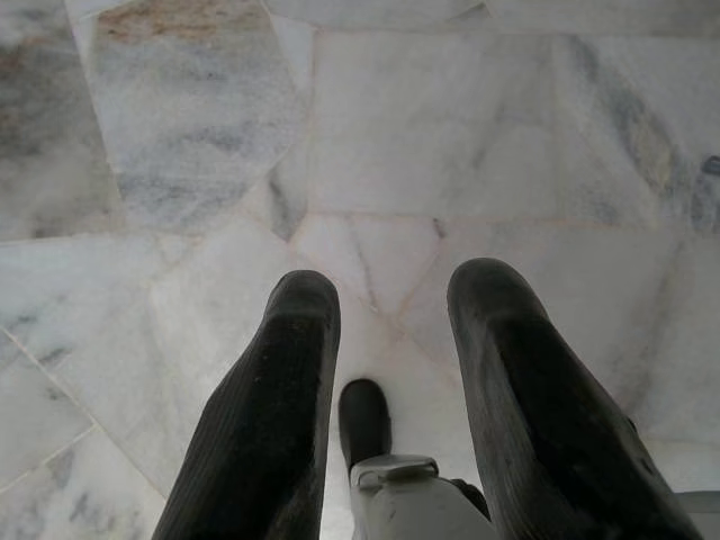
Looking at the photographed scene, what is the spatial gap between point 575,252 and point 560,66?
30.8 centimetres

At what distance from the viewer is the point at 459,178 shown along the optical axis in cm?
70.2

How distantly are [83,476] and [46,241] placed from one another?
347 mm

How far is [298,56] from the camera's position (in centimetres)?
73.1

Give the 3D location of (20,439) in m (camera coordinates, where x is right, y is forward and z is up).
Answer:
(-0.489, 0.642, -0.233)

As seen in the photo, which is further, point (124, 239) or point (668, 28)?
point (668, 28)

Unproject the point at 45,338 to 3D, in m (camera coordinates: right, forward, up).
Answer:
(-0.470, 0.663, -0.094)

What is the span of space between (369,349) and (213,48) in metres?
0.542

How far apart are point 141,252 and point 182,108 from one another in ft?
0.778

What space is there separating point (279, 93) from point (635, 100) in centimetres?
57.0

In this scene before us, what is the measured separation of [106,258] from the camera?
0.680 m

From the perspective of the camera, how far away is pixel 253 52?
732 mm

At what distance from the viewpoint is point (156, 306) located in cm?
66.9

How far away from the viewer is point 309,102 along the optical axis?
718 mm

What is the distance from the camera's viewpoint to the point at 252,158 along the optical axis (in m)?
0.703

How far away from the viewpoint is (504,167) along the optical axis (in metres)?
0.706

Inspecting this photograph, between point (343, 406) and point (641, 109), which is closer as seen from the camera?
point (343, 406)

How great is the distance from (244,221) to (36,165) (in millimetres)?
343

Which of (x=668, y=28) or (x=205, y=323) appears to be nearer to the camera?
(x=205, y=323)

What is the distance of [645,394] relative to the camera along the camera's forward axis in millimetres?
669

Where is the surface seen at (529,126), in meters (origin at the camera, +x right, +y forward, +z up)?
(0.256, 0.718, 0.232)
